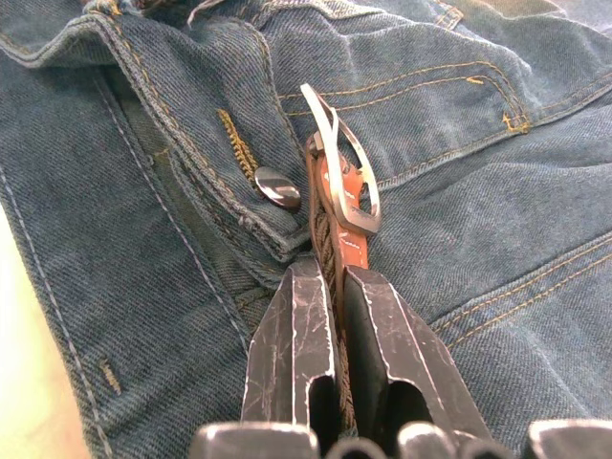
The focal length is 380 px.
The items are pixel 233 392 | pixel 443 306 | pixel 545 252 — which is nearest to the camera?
pixel 233 392

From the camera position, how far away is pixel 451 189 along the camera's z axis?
14.2 centimetres

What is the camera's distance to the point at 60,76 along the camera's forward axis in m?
0.12

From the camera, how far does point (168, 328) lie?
0.316 feet

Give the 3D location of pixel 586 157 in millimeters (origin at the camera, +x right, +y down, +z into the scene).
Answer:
(130, -33, 170)

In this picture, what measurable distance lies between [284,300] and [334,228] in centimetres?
2.9

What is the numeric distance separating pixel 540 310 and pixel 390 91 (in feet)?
0.33

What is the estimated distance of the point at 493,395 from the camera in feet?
0.33

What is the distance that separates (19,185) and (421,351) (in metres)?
0.12

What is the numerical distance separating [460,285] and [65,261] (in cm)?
11.7

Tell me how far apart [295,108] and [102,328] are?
0.09 m

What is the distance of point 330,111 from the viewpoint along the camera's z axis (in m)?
0.11

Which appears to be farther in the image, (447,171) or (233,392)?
(447,171)

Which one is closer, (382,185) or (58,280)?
(58,280)

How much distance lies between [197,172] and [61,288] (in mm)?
46

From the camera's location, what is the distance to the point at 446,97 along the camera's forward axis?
163mm

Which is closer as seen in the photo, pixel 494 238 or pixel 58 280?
pixel 58 280

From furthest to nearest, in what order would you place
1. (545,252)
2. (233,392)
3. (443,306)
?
1. (545,252)
2. (443,306)
3. (233,392)

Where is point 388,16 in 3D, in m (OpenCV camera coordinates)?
(0.037, -0.094, 0.165)

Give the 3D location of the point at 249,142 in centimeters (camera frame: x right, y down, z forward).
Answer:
(-1.8, -2.7, 11.7)

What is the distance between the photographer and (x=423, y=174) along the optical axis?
14.3 cm

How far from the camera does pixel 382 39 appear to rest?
0.16 meters

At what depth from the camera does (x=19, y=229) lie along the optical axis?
0.10 m
